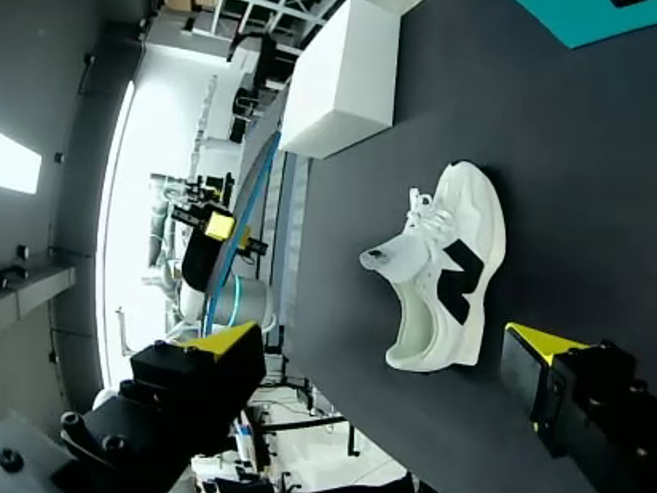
- Depth-wise, the surface at (297, 404) or the shoe at (444, 270): which comes first?
- the shoe at (444, 270)
- Which one is more in the foreground, the surface at (107, 321) or the surface at (332, 3)?
- the surface at (332, 3)
- Give me the depth of the surface at (297, 406).
- around 2.30m
- Can you tell how far the surface at (260, 398) is from the camera?
- around 2.35m
